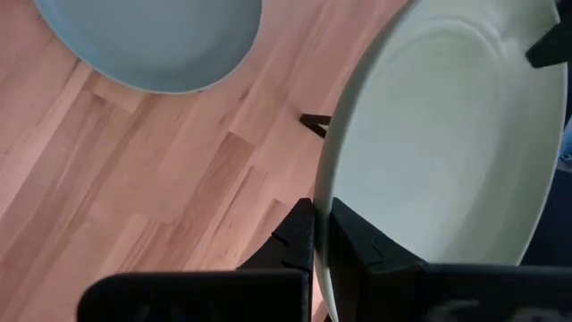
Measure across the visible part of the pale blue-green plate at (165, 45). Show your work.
Physical span ≈ 15.4 cm
Opposite edges: (68, 46), (251, 46)
Apparent span = 251 − 68 = 183 px
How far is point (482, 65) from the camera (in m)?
0.155
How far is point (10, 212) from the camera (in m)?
0.242
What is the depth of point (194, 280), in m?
0.035
